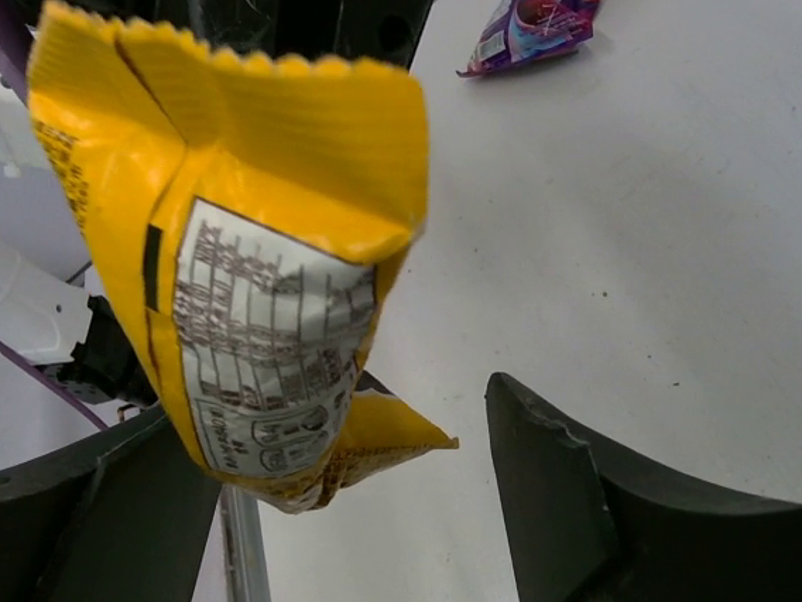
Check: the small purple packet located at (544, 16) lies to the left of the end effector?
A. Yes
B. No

B

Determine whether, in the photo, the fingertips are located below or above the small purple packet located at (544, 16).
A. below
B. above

A

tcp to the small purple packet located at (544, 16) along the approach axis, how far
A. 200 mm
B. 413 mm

B

